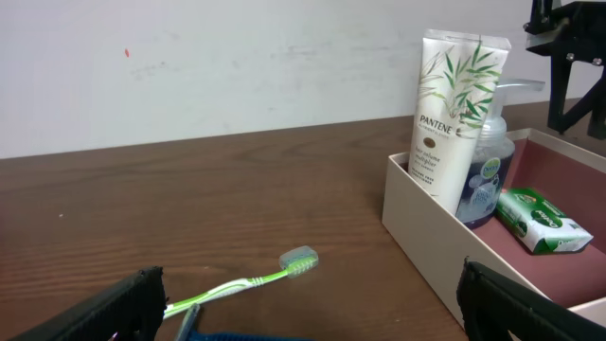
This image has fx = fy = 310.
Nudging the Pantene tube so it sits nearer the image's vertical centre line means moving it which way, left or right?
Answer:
left
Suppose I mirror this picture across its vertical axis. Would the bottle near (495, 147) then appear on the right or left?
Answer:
left
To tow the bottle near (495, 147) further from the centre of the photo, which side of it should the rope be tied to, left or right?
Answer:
right
